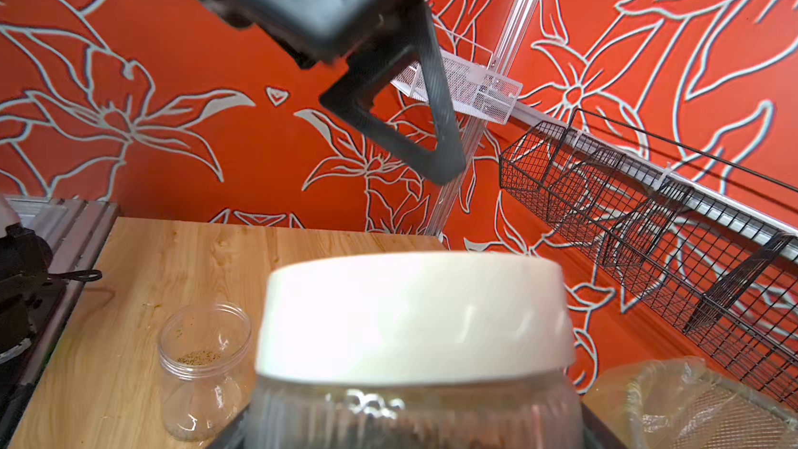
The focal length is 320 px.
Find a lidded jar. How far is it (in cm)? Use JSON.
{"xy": [413, 393], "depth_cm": 5.7}
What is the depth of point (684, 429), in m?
0.285
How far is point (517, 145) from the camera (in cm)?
75.3
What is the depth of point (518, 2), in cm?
74.0
